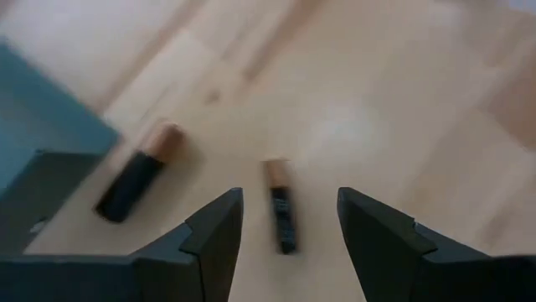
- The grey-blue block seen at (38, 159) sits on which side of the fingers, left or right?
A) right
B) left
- B) left
